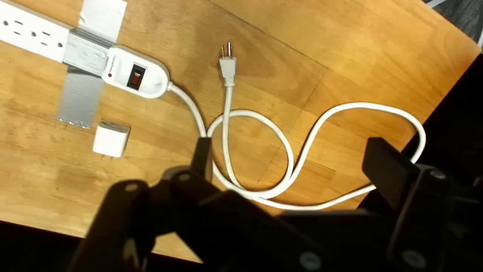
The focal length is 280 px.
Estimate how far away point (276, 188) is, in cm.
48.8
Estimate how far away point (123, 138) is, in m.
0.400
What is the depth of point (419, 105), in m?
0.473
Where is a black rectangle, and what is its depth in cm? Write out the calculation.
Pixel: (138, 71)
Opposite edges: (132, 88), (139, 66)
Size in pixels = √((139 - 132)² + (88 - 66)²) = 23 px
True size ≈ 3.0 cm
Depth = focal length × true size / size in pixels = 280 × 3.0 / 23 = 36.5 cm
